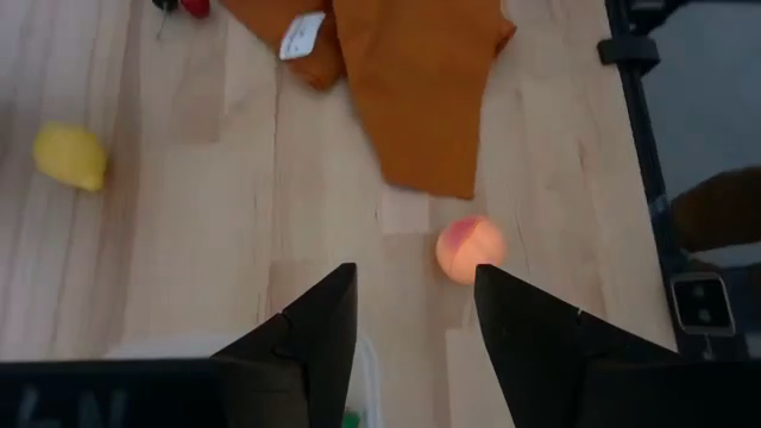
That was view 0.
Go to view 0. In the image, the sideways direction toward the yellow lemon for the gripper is left.
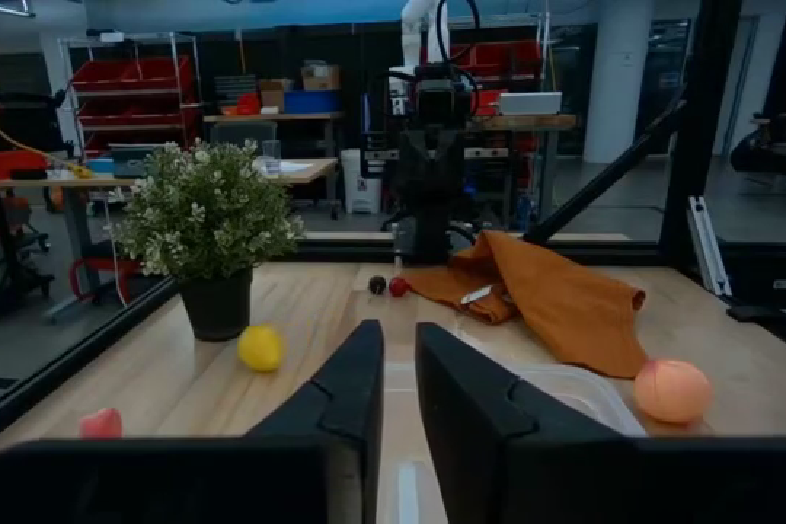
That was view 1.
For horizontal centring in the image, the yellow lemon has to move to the right.
